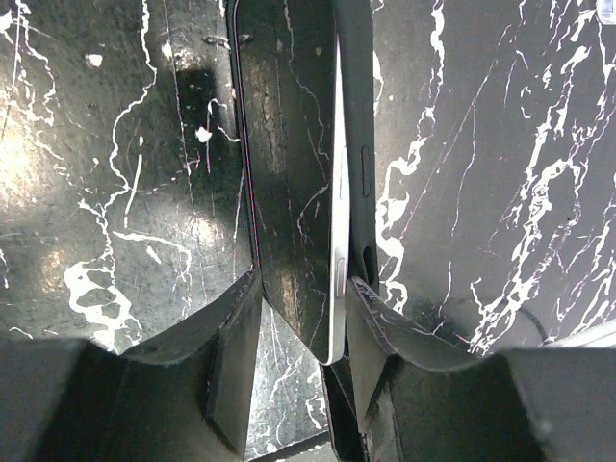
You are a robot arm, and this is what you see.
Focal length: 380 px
Question: how far to the dark phone case located at (358, 145) from the fingertips
[inches] Format: JSON
Answer: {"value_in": 2.3}

